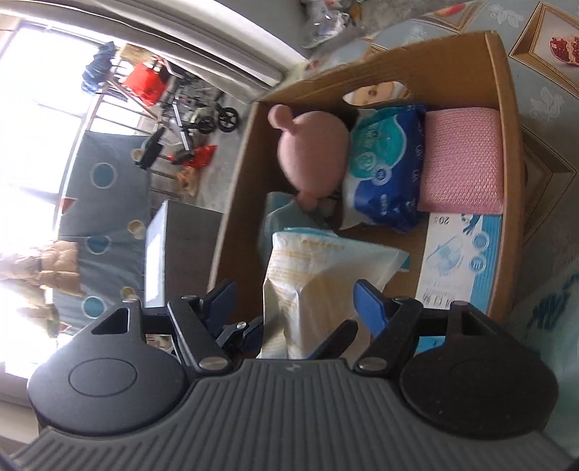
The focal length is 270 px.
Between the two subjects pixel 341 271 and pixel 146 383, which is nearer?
pixel 146 383

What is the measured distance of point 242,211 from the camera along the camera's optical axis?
339 millimetres

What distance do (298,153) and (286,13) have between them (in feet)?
5.213

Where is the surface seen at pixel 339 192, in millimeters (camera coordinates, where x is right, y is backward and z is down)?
(52, -310, -38)

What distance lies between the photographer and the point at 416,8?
2.644 feet

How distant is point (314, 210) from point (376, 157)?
0.093m

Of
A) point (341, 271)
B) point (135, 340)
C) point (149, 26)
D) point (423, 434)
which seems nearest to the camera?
point (423, 434)

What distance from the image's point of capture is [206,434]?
0.113 feet

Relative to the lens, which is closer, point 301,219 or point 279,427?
point 279,427

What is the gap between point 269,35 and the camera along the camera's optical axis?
1.240 meters

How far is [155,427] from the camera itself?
3.4 centimetres

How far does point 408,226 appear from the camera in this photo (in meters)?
0.247

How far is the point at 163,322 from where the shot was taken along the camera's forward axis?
8.3cm

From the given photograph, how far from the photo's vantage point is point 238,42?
1.329m

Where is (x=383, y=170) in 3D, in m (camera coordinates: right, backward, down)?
(0.087, -0.254, -0.055)

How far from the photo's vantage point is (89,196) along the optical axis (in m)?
1.976

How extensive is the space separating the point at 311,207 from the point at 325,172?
0.042 meters

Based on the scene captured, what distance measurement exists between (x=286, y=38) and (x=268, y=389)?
165.5 cm

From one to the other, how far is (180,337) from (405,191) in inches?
9.09

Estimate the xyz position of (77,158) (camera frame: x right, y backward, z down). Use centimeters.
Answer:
(-201.8, -186.1, -62.4)

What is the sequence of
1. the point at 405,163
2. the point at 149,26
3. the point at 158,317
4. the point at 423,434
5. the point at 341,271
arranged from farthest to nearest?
1. the point at 149,26
2. the point at 405,163
3. the point at 341,271
4. the point at 158,317
5. the point at 423,434

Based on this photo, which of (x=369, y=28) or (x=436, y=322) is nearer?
(x=436, y=322)

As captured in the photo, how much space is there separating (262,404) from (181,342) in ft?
0.116
